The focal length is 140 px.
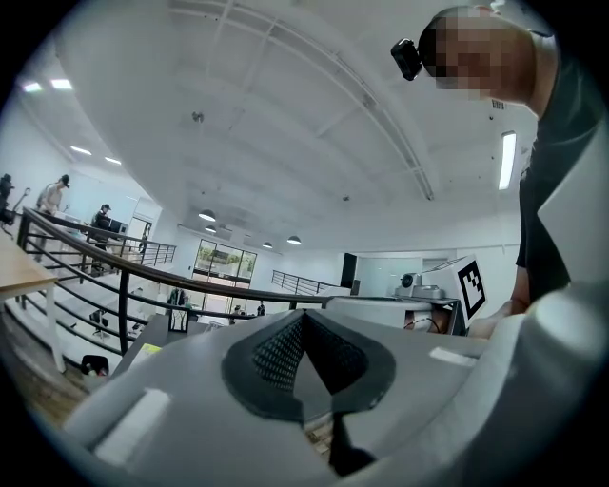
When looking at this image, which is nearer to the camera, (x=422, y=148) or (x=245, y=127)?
(x=422, y=148)

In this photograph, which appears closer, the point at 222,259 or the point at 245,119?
the point at 245,119

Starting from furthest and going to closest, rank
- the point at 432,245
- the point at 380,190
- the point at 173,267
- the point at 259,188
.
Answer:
the point at 173,267 → the point at 259,188 → the point at 380,190 → the point at 432,245

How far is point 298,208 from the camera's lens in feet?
16.38

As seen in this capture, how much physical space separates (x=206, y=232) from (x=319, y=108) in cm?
669.8

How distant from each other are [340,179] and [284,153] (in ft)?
4.76

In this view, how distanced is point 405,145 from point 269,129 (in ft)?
7.71

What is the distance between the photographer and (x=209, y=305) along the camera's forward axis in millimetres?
5479

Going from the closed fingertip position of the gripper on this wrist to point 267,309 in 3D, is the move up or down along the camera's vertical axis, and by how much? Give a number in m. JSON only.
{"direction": "down", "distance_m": 2.804}

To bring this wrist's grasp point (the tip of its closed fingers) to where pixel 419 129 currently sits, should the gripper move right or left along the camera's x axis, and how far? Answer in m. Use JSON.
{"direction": "right", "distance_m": 1.663}

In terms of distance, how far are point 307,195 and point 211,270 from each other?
561.9 centimetres

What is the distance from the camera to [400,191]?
3176mm

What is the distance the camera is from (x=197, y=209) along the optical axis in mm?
5428

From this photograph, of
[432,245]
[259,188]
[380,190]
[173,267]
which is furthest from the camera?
[173,267]

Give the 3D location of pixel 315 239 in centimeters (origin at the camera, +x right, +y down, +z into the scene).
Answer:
(45.1, -5.8, 561.0)

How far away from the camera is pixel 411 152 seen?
5.871 feet

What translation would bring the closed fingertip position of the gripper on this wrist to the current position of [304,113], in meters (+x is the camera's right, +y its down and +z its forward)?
(0.009, -2.114, 1.767)

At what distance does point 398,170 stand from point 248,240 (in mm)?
6534

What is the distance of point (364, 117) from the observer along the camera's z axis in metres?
1.71

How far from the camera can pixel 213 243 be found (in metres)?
6.25

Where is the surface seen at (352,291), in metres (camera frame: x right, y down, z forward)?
(1.401, 1.471, 3.897)

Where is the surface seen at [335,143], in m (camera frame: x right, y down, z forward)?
(0.590, -1.832, 2.360)

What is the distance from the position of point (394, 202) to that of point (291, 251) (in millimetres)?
4632

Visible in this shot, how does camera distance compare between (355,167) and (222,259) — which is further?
(222,259)

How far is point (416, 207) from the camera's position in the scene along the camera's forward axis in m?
3.10

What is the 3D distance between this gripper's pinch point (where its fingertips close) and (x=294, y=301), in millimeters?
1286

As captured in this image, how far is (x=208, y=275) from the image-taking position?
599.1cm
